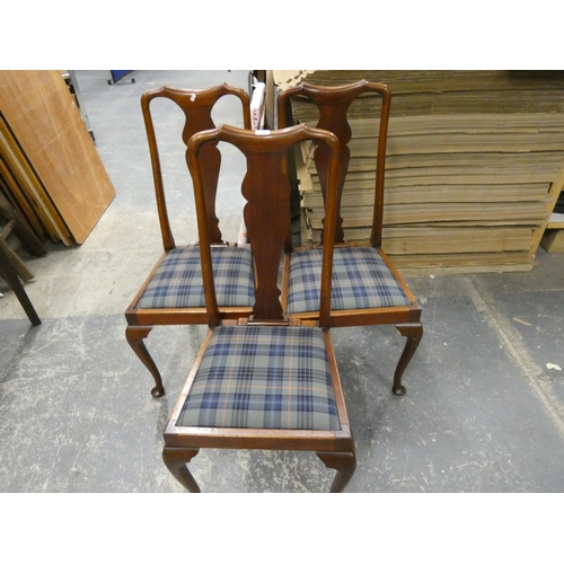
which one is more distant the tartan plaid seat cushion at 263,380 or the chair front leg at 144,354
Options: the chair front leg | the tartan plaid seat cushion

the chair front leg

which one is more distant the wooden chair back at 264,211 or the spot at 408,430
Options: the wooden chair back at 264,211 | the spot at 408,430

the spot at 408,430

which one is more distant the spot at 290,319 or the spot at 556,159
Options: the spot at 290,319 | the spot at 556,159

the spot at 556,159

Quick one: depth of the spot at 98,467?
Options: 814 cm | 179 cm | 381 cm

179 cm

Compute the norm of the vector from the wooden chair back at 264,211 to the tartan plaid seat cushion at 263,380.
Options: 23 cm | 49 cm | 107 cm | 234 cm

49 cm

